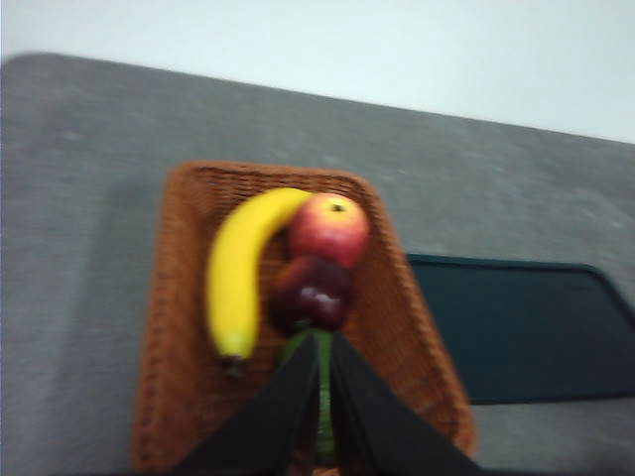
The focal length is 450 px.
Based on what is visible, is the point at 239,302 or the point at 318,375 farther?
the point at 239,302

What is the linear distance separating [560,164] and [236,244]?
61.1 centimetres

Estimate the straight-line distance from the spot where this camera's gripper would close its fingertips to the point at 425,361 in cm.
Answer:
20.9

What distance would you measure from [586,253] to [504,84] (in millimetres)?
342

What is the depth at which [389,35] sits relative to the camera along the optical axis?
0.68 m

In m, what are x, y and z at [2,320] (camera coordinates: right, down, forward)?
(-0.230, 0.059, 0.322)

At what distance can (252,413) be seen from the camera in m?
0.08

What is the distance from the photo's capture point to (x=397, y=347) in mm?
337

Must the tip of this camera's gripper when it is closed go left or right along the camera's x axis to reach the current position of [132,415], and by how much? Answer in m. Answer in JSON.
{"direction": "left", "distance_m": 0.126}

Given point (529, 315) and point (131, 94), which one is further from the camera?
point (131, 94)

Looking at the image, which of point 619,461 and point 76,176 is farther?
point 76,176

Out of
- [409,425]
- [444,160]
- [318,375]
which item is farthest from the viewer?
[444,160]

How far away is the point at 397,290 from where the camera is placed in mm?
358

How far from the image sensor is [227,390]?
314mm

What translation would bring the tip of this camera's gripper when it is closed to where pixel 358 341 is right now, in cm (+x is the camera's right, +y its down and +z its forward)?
(2.6, 5.5, 24.6)

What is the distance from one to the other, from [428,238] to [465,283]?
72 mm

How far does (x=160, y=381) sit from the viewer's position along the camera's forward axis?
251mm

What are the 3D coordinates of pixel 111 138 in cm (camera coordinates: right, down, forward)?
(-24.3, -11.4, 51.5)

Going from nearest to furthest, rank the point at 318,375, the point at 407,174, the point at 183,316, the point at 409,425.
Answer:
the point at 409,425, the point at 318,375, the point at 183,316, the point at 407,174

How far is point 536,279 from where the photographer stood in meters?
0.49

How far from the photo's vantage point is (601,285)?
0.51 metres

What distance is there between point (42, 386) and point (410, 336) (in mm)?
251

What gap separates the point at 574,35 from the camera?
28.06 inches

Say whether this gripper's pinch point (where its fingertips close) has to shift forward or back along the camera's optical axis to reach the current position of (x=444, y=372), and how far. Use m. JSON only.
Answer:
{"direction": "forward", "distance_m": 0.177}

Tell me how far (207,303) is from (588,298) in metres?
0.40

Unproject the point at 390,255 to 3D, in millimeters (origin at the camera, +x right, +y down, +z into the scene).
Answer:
(55, 14, 379)

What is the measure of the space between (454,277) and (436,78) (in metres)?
0.41
